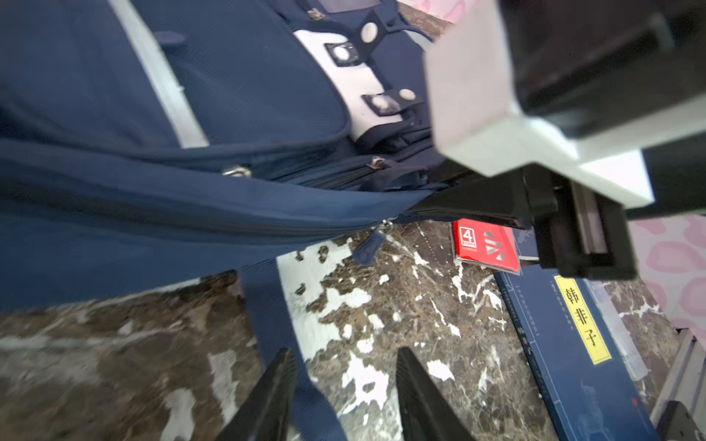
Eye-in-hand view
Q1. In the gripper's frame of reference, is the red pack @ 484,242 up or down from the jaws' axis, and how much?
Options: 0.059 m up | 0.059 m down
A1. 0.059 m down

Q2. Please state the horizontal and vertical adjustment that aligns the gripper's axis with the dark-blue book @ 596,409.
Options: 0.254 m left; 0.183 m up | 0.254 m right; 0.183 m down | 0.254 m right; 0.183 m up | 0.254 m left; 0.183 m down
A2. 0.254 m right; 0.183 m down

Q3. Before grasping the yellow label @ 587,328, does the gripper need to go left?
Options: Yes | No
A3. No

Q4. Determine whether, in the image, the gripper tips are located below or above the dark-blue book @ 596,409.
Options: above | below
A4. above

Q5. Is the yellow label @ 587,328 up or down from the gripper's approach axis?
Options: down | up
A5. down

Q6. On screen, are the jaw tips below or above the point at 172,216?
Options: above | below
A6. below

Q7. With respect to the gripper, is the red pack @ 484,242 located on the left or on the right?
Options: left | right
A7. right

